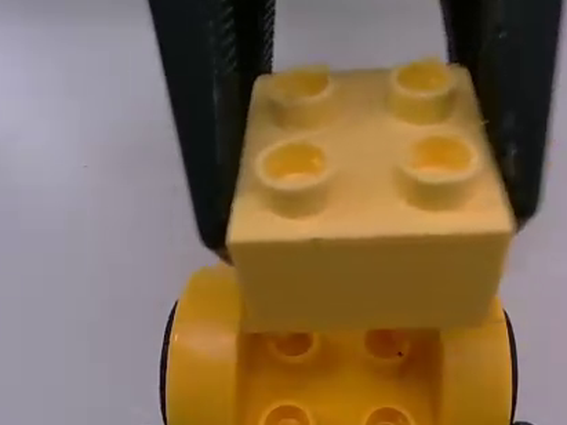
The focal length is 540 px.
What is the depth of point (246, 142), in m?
0.074
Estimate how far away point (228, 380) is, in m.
0.082
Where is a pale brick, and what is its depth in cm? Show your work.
Pixel: (364, 278)
Edges: (234, 199), (505, 192)
Apparent span = √((505 - 234)² + (199 - 192)²) = 271 px
Physical span ≈ 3.3 cm
Distance from the camera = focal length × physical span / apparent span = 540 × 3.3 / 271 = 6.6 cm
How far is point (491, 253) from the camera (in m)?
0.064
